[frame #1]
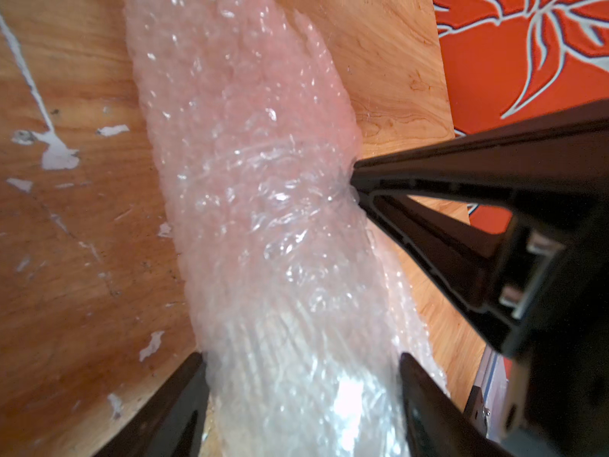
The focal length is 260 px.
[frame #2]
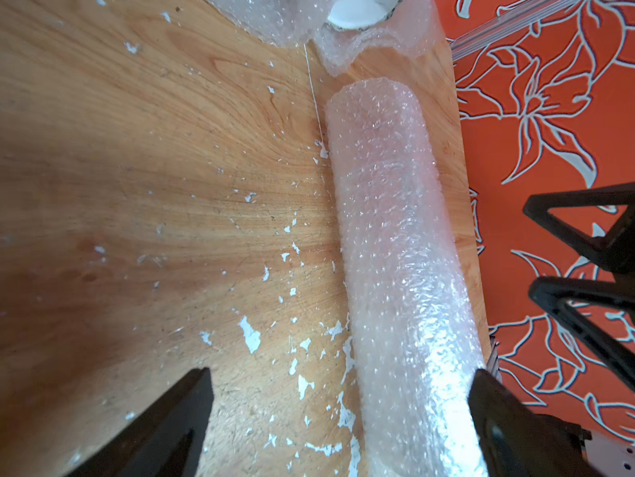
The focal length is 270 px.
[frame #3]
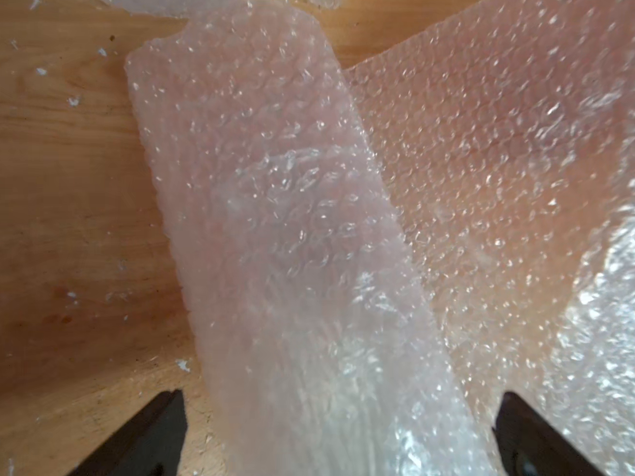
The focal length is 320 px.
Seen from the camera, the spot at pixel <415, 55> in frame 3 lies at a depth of 8.3 inches.
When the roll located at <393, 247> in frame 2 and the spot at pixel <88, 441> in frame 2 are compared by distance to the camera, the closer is the spot at pixel <88, 441> in frame 2.
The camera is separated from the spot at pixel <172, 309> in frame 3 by 6.5 inches.
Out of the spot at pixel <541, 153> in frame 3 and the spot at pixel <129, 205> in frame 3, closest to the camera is the spot at pixel <541, 153> in frame 3.
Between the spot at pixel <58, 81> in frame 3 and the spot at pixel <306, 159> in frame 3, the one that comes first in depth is the spot at pixel <306, 159> in frame 3.
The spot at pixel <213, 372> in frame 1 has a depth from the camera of 4.0 inches.
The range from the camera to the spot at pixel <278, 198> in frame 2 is 7.0 inches.
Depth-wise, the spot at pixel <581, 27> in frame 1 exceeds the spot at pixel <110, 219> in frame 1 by 11.2 inches.
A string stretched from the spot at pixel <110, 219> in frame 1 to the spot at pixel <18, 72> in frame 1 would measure 2.0 inches.
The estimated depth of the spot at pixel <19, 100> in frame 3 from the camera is 6.2 inches.
